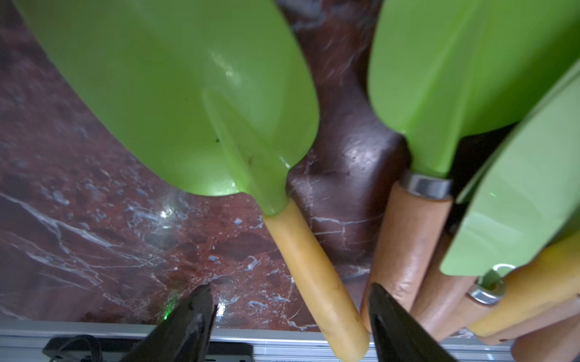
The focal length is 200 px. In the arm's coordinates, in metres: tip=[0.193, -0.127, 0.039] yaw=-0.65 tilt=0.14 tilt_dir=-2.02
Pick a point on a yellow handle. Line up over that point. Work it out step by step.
Yellow handle: at (314, 272)
Where the gripper would land: (288, 274)
Offset right in the picture ~ 0.013 m
Offset up in the picture ~ 0.003 m
Picture right, in the arm's axes = (cos(yaw), sin(yaw)) = (cos(-0.65), sin(-0.65)) = (0.796, -0.605)
Picture up, in the arm's axes = (-sin(yaw), cos(yaw)) = (0.605, 0.796)
Move = offset right * picture right + offset up * picture up = 0.013 * (0.796, -0.605) + 0.003 * (0.605, 0.796) = (0.012, -0.005) m
Goal = tip + move = (0.193, -0.127) + (0.012, -0.005) = (0.205, -0.132) m
Distance to move = sqrt(0.012**2 + (-0.005)**2) = 0.013 m
Lined up to begin with (within 0.02 m)? 0.013 < 0.02, so yes
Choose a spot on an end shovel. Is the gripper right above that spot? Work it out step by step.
End shovel: at (194, 94)
Where the gripper would land: (288, 274)
Offset right in the picture ~ -0.033 m
Offset up in the picture ~ 0.078 m
Picture right, in the arm's axes = (cos(yaw), sin(yaw)) = (cos(-0.65), sin(-0.65)) = (0.796, -0.605)
Picture up, in the arm's axes = (-sin(yaw), cos(yaw)) = (0.605, 0.796)
Move = offset right * picture right + offset up * picture up = -0.033 * (0.796, -0.605) + 0.078 * (0.605, 0.796) = (0.021, 0.082) m
Goal = tip + move = (0.193, -0.127) + (0.021, 0.082) = (0.214, -0.045) m
Distance to move = sqrt(0.021**2 + 0.082**2) = 0.085 m
Lined up (within 0.02 m)? 0.085 >= 0.02, so no
